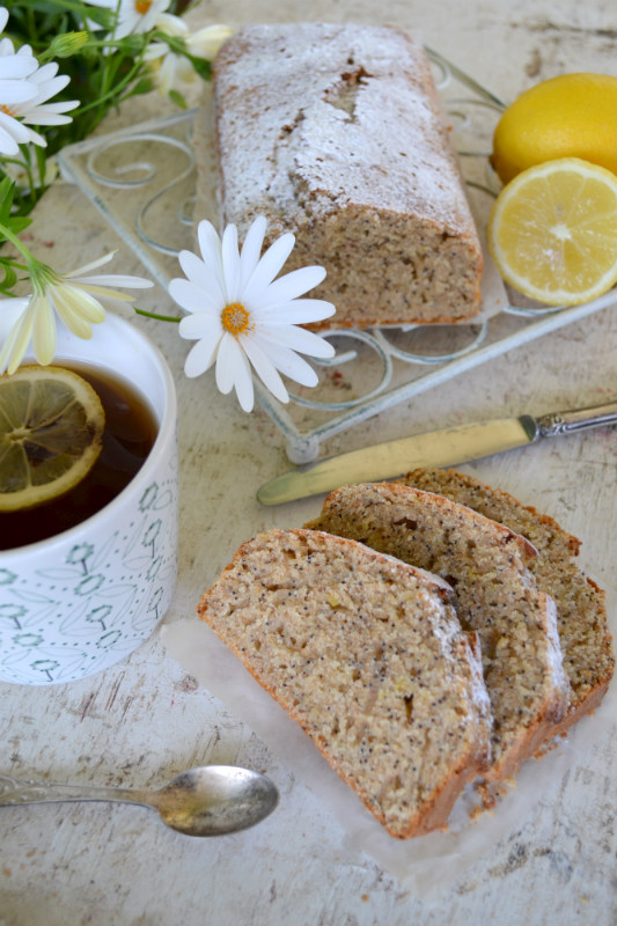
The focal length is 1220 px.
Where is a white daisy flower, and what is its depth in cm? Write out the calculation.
Position in the image: (248, 311)
Edge pixels: (206, 221), (287, 399)
Size in pixels = √((287 − 206)² + (399 − 221)²) = 196 px
True size ≈ 6.8 cm
Depth = focal length × true size ÷ size in pixels = 1220 × 6.8 ÷ 196 = 42.3 cm
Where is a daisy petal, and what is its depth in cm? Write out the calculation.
Position in the image: (116, 280)
Edge pixels: (71, 278), (153, 284)
Size in pixels = √((153 − 71)² + (284 − 278)²) = 82 px
True size ≈ 2.6 cm
Depth = focal length × true size ÷ size in pixels = 1220 × 2.6 ÷ 82 = 38.7 cm
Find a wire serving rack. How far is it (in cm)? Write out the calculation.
Position in the image: (364, 359)
Edge pixels: (63, 164), (530, 340)
Size in pixels = √((530 − 63)² + (340 − 164)²) = 499 px
True size ≈ 22.1 cm
Depth = focal length × true size ÷ size in pixels = 1220 × 22.1 ÷ 499 = 54.0 cm
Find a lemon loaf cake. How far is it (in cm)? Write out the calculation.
Position in the image: (360, 667)
Edge pixels: (251, 539), (462, 787)
Size in pixels = √((462 − 251)² + (787 − 539)²) = 326 px
True size ≈ 10.5 cm
Depth = focal length × true size ÷ size in pixels = 1220 × 10.5 ÷ 326 = 39.3 cm
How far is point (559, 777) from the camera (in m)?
0.41
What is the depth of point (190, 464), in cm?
49.1
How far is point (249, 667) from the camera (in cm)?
41.2
